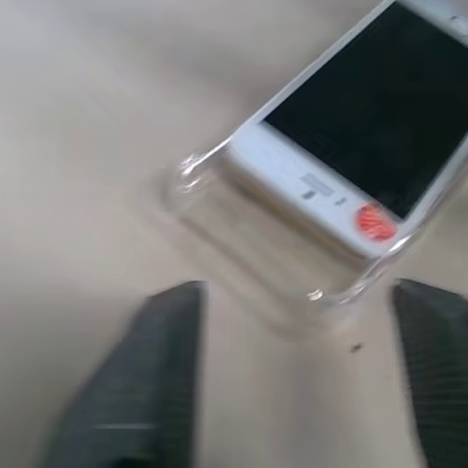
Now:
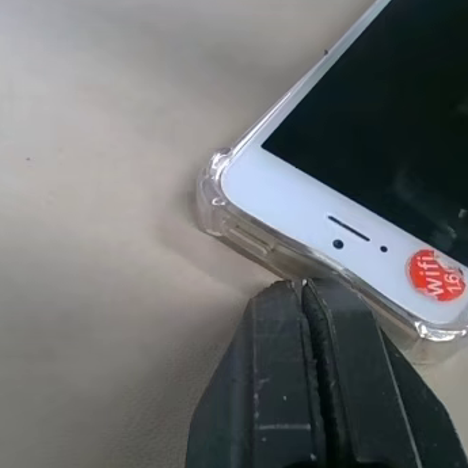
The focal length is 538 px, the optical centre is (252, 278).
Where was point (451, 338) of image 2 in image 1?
[355, 285]
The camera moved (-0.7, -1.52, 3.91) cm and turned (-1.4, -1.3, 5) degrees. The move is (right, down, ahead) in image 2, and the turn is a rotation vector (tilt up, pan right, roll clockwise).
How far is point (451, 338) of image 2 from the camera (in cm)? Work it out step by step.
In image 1: (355, 285)
Lens distortion: small
Corrected for the turn = (355, 285) rotated by (1.4, 1.3, -5) degrees = (367, 262)
Disparity in x = 367 − 451 = -84 px
Pixels from centre = 367 − 252 = 115 px
Depth = (focal length × move right − pixels from centre × move ahead) ÷ disparity = (538 × (-0.7) − 115 × 3.91) ÷ (-84) = (-376.6 − 449.65) ÷ (-84) = -826.25 ÷ (-84) = 9.8 cm
